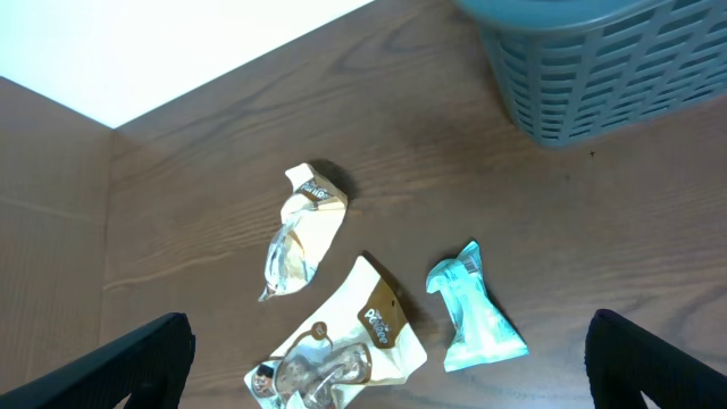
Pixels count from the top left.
In a mirrored copy of this image, which would be further right, the teal packet at (489, 342) or the cream packet at (314, 209)?
Answer:
the cream packet
In the camera image, which way does the gripper travel when it goes straight from the cream packet at (314, 209) over to the teal packet at (489, 342): right or left?
Answer:
right
Rotating the picture 90 degrees counterclockwise, which would sit farther right, the cream packet at (314, 209) or the teal packet at (489, 342)?
Answer:
the teal packet
